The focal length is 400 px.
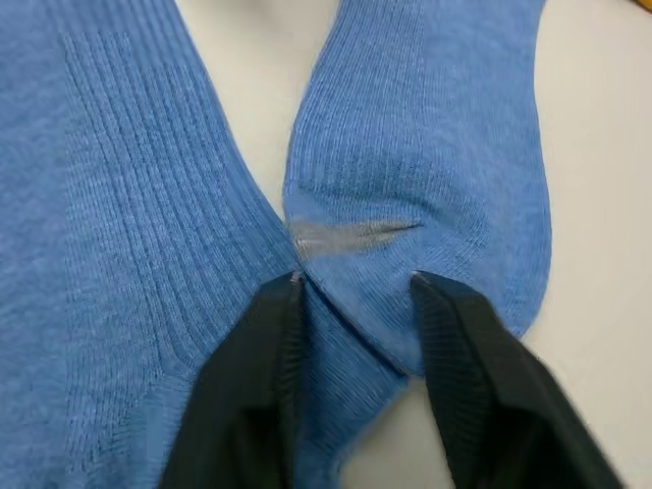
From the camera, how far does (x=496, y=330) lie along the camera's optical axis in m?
0.07

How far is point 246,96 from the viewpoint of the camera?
0.389 ft

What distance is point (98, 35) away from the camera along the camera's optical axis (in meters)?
0.11

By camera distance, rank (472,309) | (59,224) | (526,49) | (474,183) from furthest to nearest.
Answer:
(526,49)
(474,183)
(59,224)
(472,309)

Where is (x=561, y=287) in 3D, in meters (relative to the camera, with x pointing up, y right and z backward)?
(-0.013, 0.070, -0.118)

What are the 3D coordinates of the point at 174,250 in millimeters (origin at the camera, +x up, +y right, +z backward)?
(-1, -37, -96)

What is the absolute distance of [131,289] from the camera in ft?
0.30

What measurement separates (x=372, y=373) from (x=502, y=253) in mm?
52

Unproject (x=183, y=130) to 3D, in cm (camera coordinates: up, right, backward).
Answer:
(3.1, -3.9, -10.8)

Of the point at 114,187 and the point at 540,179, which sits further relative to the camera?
the point at 540,179

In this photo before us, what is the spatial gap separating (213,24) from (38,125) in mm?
60

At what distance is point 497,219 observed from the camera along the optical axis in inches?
4.54

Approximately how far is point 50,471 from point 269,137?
92 millimetres

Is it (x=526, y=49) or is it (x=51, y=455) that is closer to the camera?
(x=51, y=455)

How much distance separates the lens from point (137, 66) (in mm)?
113

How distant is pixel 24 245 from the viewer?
0.300 feet

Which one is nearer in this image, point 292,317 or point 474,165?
point 292,317

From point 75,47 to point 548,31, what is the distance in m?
0.17

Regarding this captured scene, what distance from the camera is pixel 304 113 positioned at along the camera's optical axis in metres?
0.12

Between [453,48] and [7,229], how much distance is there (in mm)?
148

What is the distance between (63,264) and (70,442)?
39 millimetres

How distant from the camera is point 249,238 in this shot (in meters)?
0.10

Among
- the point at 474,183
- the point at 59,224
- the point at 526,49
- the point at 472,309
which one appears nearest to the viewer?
the point at 472,309
